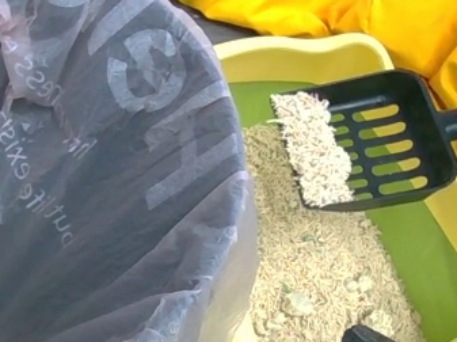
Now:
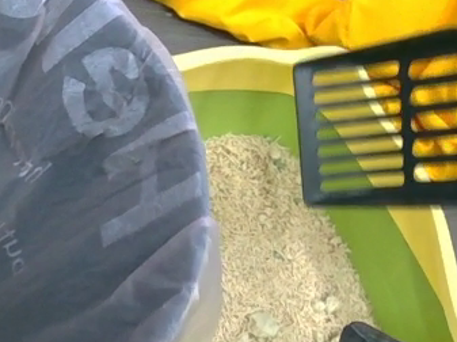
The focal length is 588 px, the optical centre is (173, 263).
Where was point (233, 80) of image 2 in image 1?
[261, 70]
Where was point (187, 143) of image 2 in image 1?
[222, 108]
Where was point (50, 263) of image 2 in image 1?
[99, 232]
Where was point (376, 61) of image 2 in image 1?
moved
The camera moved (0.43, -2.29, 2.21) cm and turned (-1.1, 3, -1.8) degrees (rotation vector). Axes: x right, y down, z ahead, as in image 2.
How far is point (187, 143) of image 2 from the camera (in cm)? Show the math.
Match in image 1: (222, 108)
Lens distortion: small
Corrected for the turn = (222, 108) rotated by (1.1, -3, 1.8) degrees = (196, 98)
Parallax in y = 98 − 143 = -45 px
Pixels from centre = 98 − 263 = -165 px
Depth = (focal length × move down − pixels from centre × move ahead) ÷ parallax = (588 × (-2.29) − (-165) × 2.21) ÷ (-45) = (-1346.52 − (-364.65)) ÷ (-45) = -981.87 ÷ (-45) = 21.8 cm
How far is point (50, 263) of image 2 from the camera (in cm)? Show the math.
Match in image 1: (99, 232)
Lens distortion: small
Corrected for the turn = (99, 232) rotated by (1.1, -3, 1.8) degrees = (69, 218)
Parallax in y = 218 − 263 = -45 px
Pixels from centre = 218 − 263 = -45 px
Depth = (focal length × move down − pixels from centre × move ahead) ÷ parallax = (588 × (-2.29) − (-45) × 2.21) ÷ (-45) = (-1346.52 − (-99.45)) ÷ (-45) = -1247.07 ÷ (-45) = 27.7 cm
